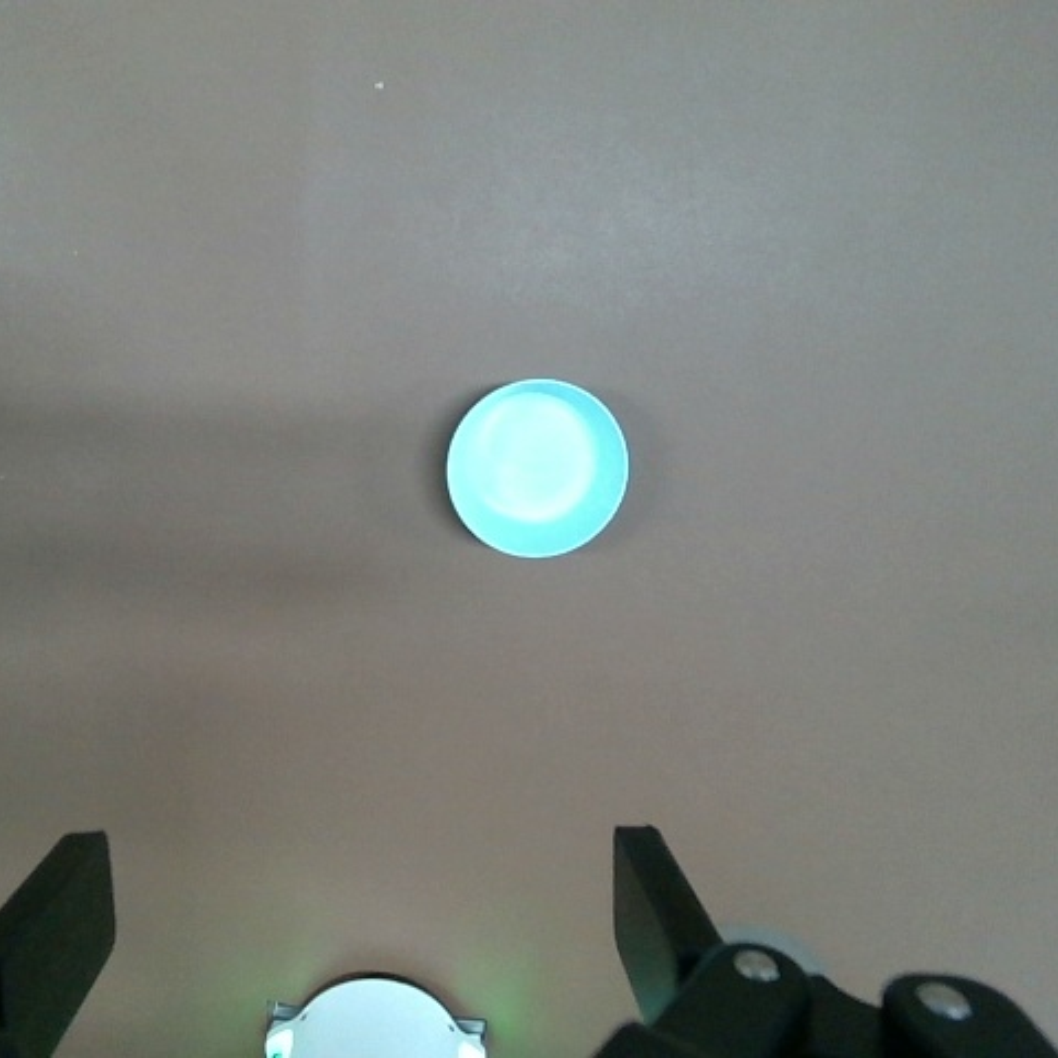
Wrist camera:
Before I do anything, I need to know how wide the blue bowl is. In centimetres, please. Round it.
12 centimetres
